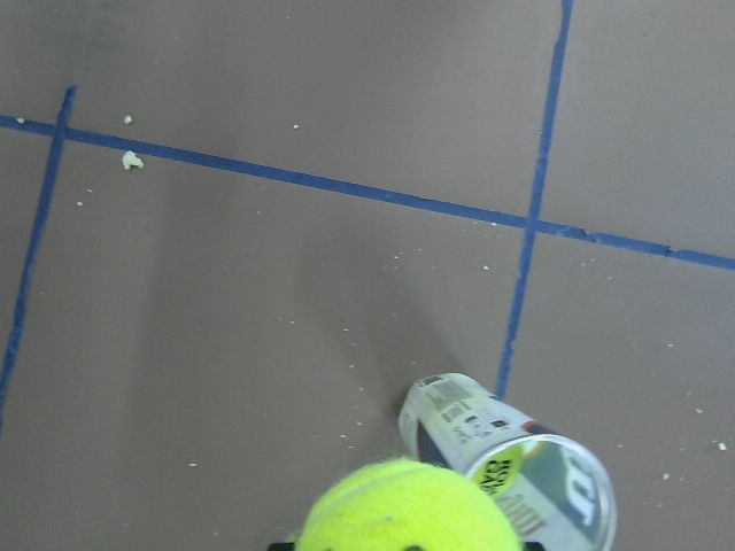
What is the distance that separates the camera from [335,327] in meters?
0.440

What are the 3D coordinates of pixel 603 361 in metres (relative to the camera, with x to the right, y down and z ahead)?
(0.203, 0.072, 0.458)

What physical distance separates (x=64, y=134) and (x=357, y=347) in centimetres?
29.2

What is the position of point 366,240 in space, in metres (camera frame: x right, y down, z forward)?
(0.000, -0.031, 0.443)

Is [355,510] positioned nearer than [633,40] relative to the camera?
Yes

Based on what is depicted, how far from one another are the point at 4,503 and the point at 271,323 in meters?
0.254

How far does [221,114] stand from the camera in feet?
1.431

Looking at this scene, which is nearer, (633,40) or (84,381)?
(84,381)

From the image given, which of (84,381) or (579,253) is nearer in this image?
(84,381)

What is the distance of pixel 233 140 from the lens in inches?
17.19

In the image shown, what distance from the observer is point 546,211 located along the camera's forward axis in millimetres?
455

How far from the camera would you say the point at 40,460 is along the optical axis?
422mm

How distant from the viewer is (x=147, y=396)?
1.406ft

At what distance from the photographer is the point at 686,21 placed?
1.527ft

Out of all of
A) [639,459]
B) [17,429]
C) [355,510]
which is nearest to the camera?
[355,510]

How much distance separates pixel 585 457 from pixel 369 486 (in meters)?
0.133

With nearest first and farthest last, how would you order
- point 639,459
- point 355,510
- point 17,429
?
point 355,510
point 17,429
point 639,459

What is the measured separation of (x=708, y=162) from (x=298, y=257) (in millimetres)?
367

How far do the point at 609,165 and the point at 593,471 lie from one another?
0.977ft

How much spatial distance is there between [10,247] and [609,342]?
1.640ft

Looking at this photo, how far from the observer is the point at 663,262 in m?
0.462

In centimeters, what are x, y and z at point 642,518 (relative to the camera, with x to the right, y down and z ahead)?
(23.8, 20.8, 46.0)

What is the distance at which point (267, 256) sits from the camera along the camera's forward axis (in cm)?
43.7
